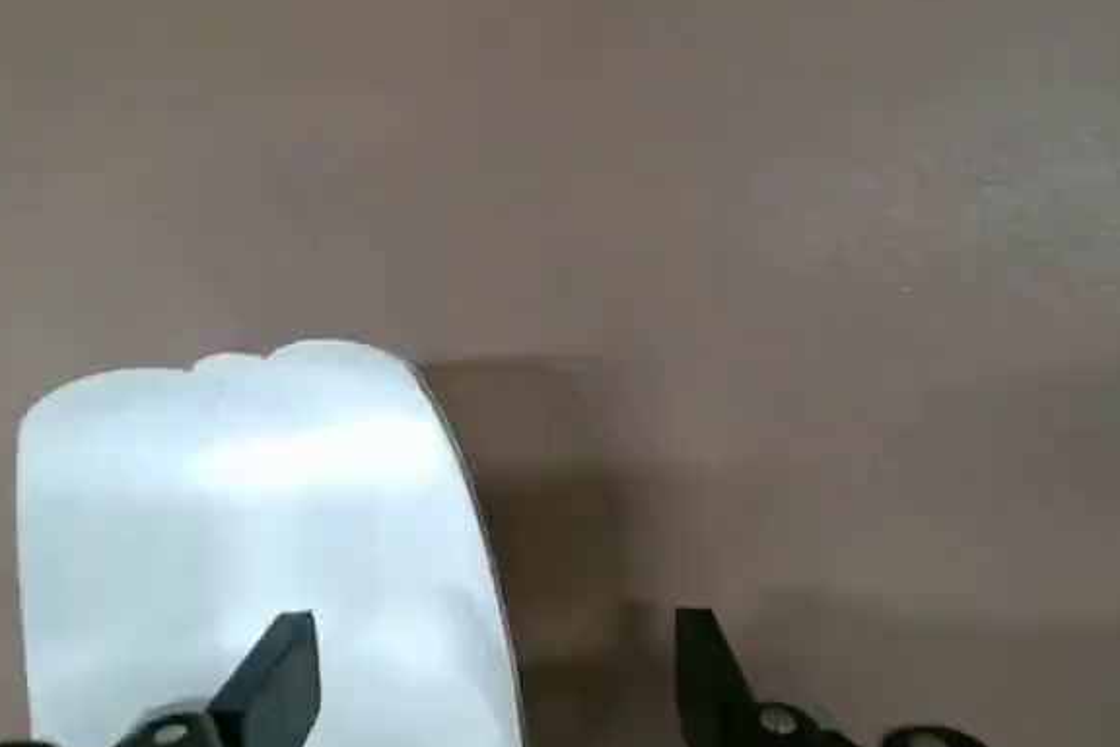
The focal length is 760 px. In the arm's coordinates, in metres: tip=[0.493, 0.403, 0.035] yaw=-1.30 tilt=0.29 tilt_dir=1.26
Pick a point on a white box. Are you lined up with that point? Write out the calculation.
White box: at (247, 555)
Where the gripper would land: (517, 611)
Offset right in the image ≈ -0.060 m
Offset up in the image ≈ 0.012 m
Image right, in the arm's axes = (cos(yaw), sin(yaw)) = (cos(-1.30), sin(-1.30)) = (0.267, -0.964)
Image up, in the arm's axes = (-sin(yaw), cos(yaw)) = (0.964, 0.267)
Move = offset right × image right + offset up × image up = -0.060 × (0.267, -0.964) + 0.012 × (0.964, 0.267) = (-0.004, 0.061) m
New position = tip + move = (0.493, 0.403) + (-0.004, 0.061) = (0.489, 0.464) m
Length of the move = √((-0.004)² + 0.061²) = 0.061 m
Lined up (within 0.02 m)? 0.061 ≥ 0.02, so no
